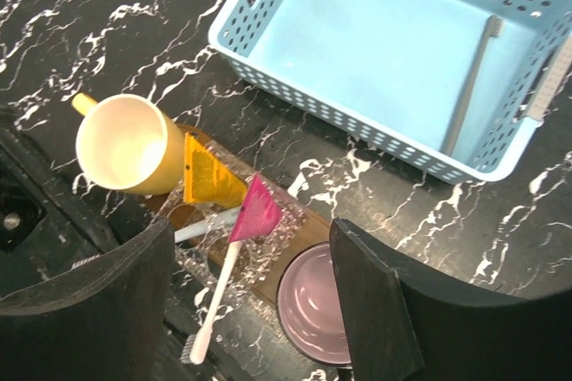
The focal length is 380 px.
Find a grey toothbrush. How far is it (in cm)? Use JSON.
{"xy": [495, 22], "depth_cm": 39.5}
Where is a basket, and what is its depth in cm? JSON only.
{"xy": [352, 37], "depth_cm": 42.5}
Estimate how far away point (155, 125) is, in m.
0.32
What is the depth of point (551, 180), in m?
0.37
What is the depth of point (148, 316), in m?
0.11
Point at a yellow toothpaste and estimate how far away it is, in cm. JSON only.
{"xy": [212, 186], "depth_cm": 27.4}
